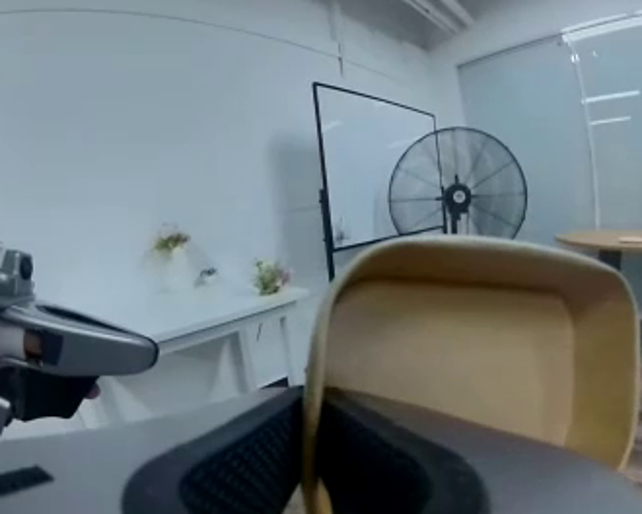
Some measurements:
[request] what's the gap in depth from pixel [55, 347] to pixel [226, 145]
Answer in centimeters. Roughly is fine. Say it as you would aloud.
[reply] One hundred thirty-one centimetres.
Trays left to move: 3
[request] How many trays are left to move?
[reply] 3 trays
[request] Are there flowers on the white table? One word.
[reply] Yes
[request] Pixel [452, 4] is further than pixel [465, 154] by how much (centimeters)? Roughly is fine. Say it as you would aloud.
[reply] Forty-six centimetres.
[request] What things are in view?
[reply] Tan tray, fan, whiteboard, tables, flowers, grippers
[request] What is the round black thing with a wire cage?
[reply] It is a large fan.
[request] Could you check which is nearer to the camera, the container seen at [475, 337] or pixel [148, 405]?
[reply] The container seen at [475, 337].
